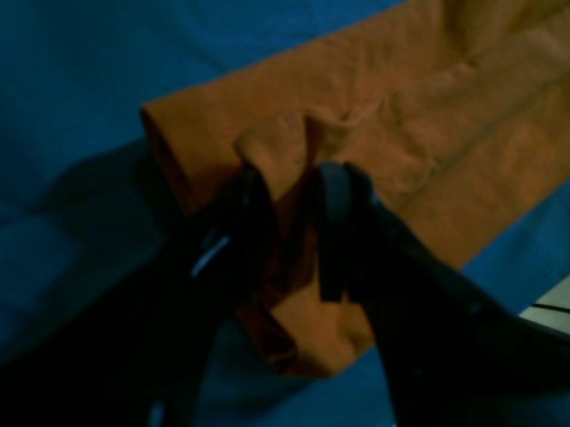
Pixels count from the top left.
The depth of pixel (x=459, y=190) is 7.0 inches.
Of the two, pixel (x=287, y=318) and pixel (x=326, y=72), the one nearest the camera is pixel (x=287, y=318).
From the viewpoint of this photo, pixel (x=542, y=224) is 8.4 inches away.
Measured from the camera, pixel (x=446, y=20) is 6.7 inches away.
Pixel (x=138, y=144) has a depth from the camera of 5.4 inches.
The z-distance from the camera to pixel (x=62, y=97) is 5.0 inches.
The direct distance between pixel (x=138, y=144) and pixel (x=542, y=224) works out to 10.0 inches.
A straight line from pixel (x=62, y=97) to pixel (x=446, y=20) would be 7.4 inches long.
